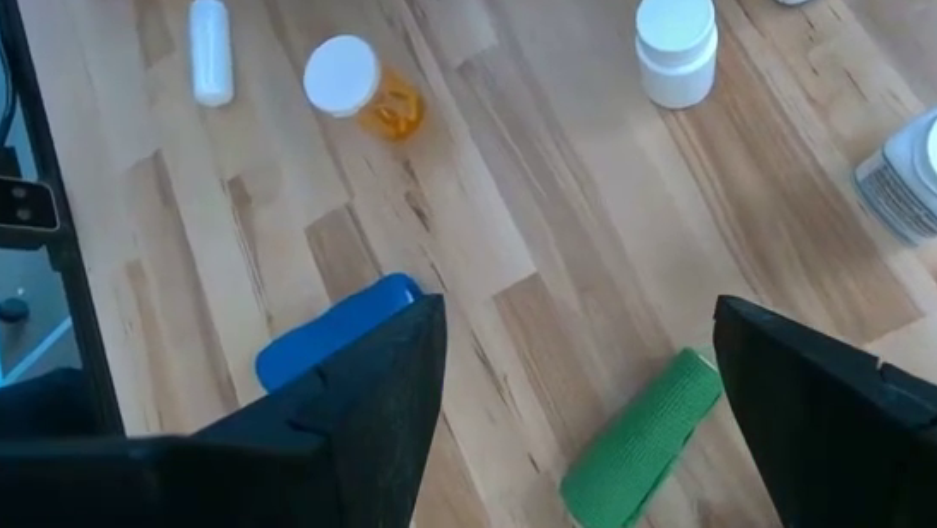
> If the camera were rotated 180 degrees about its viewing axis, would the blue cylinder at (334, 331) appear to the left of the gripper?
No
> Taking x as the pixel column, increasing rightward, which object would argmin over x return: the blue cylinder at (334, 331) or the green cylinder at (643, 436)?
The blue cylinder
